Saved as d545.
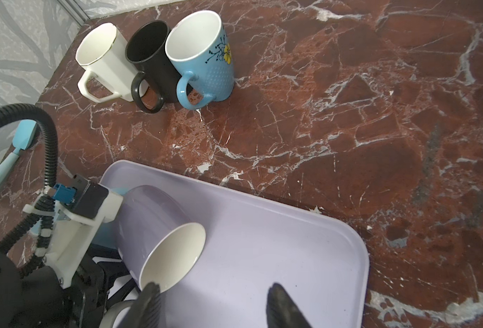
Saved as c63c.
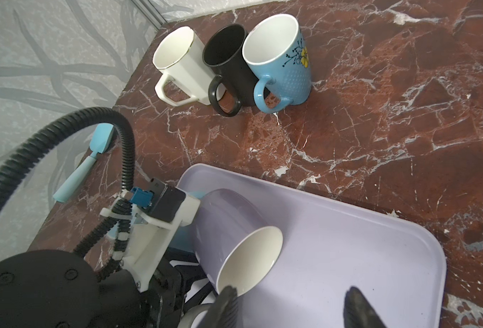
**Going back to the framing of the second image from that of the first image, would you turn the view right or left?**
Left

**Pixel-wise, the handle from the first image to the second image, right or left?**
Right

